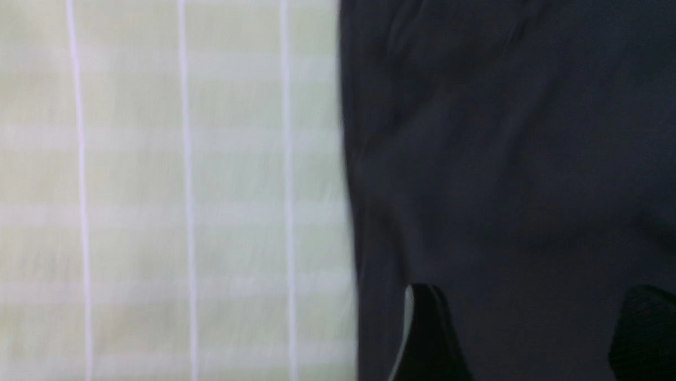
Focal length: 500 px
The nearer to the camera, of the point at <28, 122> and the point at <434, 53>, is the point at <28, 122>.
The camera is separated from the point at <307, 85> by 25.5 centimetres.
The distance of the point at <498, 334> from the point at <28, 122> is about 25.7 centimetres.
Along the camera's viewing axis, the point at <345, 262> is 25.9 centimetres out.
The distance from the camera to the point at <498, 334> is 27.5 centimetres.
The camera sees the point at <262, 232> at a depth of 25.2 centimetres.
